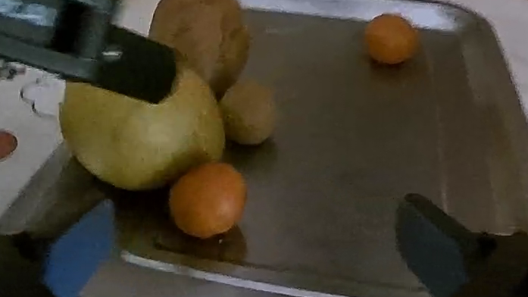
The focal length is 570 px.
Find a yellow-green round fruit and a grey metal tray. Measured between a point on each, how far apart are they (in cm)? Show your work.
Yellow-green round fruit: pixel (132, 145), depth ≈ 19.8 cm
Grey metal tray: pixel (313, 274), depth ≈ 19.1 cm
Difference across the image ≈ 7.9 cm
Depth difference = 19.8 − 19.1 = 0.7 cm
Total distance = √(difference across the image² + depth difference²) = √(7.9² + 0.7²) = 7.9 cm
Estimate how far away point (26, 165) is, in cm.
22.8
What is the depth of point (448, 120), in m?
0.281
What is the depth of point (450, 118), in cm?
28.3
